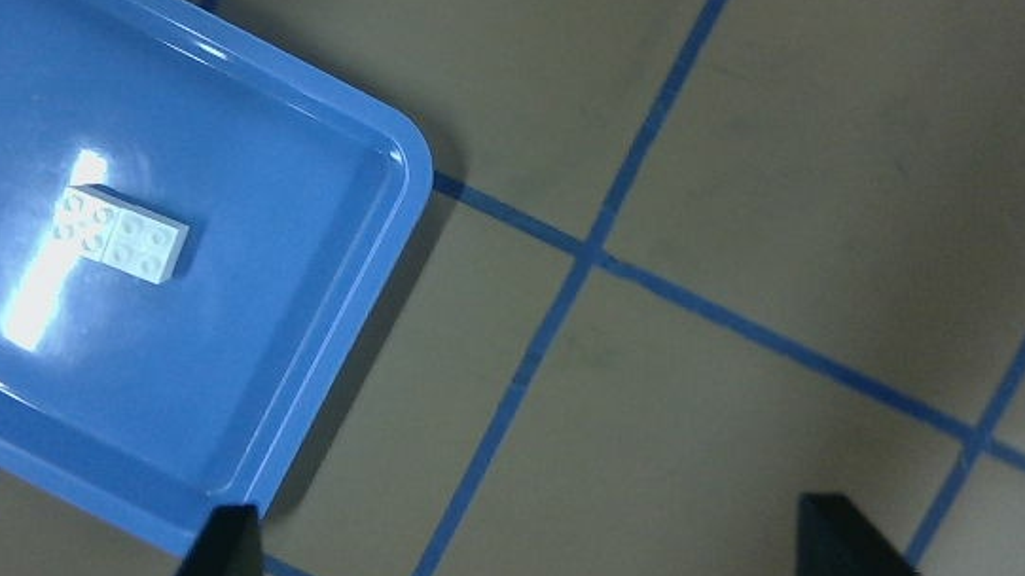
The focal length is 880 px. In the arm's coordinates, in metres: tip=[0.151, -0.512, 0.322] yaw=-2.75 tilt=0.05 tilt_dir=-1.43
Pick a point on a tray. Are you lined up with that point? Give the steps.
Tray: at (23, 72)
Spot straight below the gripper: (475, 271)
Error right in the image ≈ -0.242 m
Error up in the image ≈ 0.115 m
Image right, in the arm's axes = (cos(yaw), sin(yaw)) = (cos(-2.75), sin(-2.75)) = (-0.924, -0.382)
Image up, in the arm's axes = (-sin(yaw), cos(yaw)) = (0.382, -0.924)
Move = error right × image right + error up × image up = -0.242 × (-0.924, -0.382) + 0.115 × (0.382, -0.924) = (0.268, -0.014) m
New position = tip + move = (0.151, -0.512) + (0.268, -0.014) = (0.419, -0.526) m
Distance to move = √(0.268² + (-0.014)²) = 0.268 m
Lined up (within 0.02 m)? 0.268 ≥ 0.02, so no
